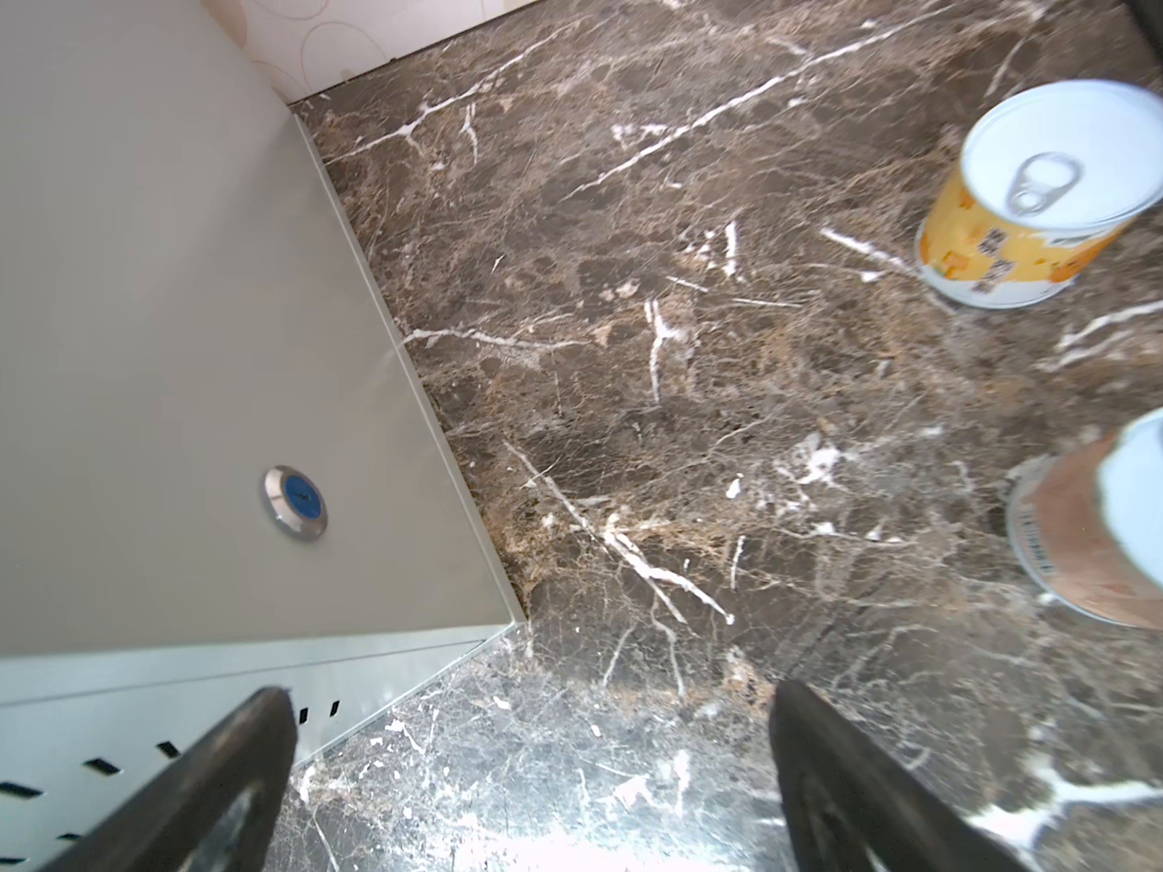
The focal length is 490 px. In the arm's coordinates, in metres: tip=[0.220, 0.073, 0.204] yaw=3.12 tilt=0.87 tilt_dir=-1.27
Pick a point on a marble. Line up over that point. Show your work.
Marble: pixel (640, 186)
Spot straight below the gripper: (650, 649)
Error right in the picture: about 0.020 m, after correcting for the viewing angle (in raw pixels, the point is left of the landing spot)
Error up in the picture: about 0.300 m
Picture right, in the arm's axes = (cos(yaw), sin(yaw)) = (cos(3.12), sin(3.12)) = (-1.000, 0.022)
Picture up, in the arm's axes = (-sin(yaw), cos(yaw)) = (-0.022, -1.000)
Move = error right * picture right + error up * picture up = 0.020 * (-1.000, 0.022) + 0.300 * (-0.022, -1.000) = (-0.027, -0.300) m
Target = tip + move = (0.220, 0.073) + (-0.027, -0.300) = (0.193, -0.227) m
Distance to move = sqrt((-0.027)^2 + (-0.300)^2) = 0.301 m
Already lined up (within 0.02 m)? 0.301 >= 0.02, so no
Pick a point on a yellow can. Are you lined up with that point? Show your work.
Yellow can: pixel (1081, 150)
Spot straight below the gripper: (650, 649)
Error right in the picture: about 0.218 m
Error up in the picture: about 0.204 m
Picture right, in the arm's axes = (cos(yaw), sin(yaw)) = (cos(3.12), sin(3.12)) = (-1.000, 0.022)
Picture up, in the arm's axes = (-sin(yaw), cos(yaw)) = (-0.022, -1.000)
Move = error right * picture right + error up * picture up = 0.218 * (-1.000, 0.022) + 0.204 * (-0.022, -1.000) = (-0.222, -0.199) m
Target = tip + move = (0.220, 0.073) + (-0.222, -0.199) = (-0.002, -0.126) m
Distance to move = sqrt((-0.222)^2 + (-0.199)^2) = 0.298 m
Lined up (within 0.02 m)? 0.298 >= 0.02, so no
